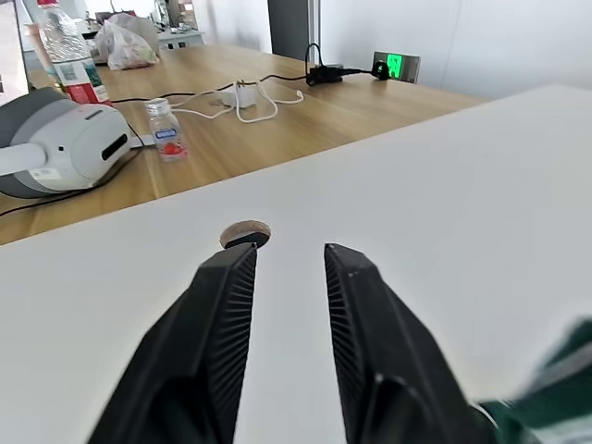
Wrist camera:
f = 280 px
Estimate how far from the lens the spot at (x=133, y=215) is.
=> approx. 313mm
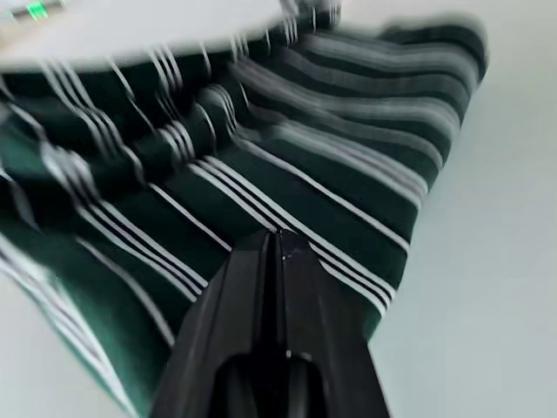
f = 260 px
Estimate how far from the lens the spot at (x=335, y=141) is.
=> approx. 139mm
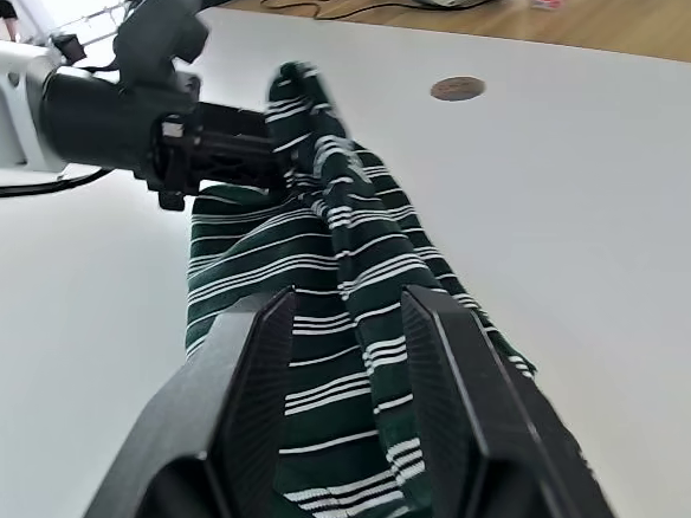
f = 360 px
Estimate how far from the lens the spot at (x=419, y=303) is.
=> approx. 82mm
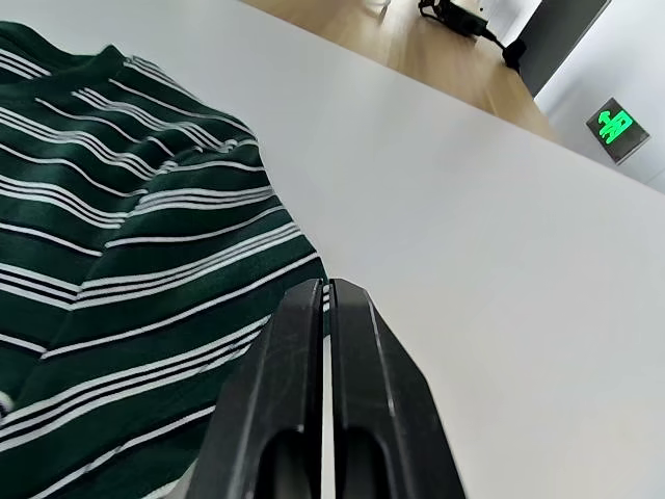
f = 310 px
Estimate how far from the lens the spot at (x=177, y=131) is.
=> approx. 172mm
